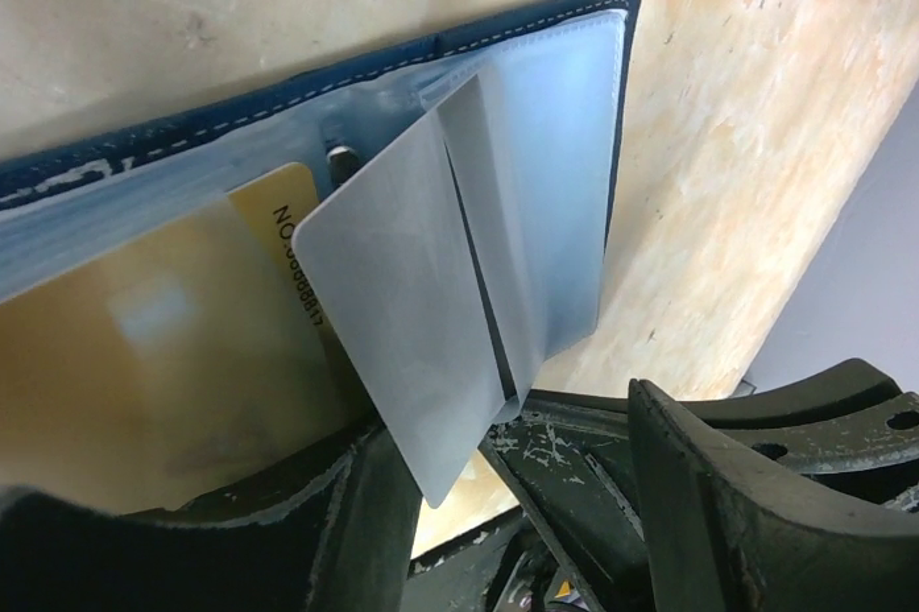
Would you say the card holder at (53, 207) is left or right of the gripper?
left

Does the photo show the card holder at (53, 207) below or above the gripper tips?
above

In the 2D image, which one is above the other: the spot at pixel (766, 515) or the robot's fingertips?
the robot's fingertips

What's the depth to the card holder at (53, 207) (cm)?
6.7

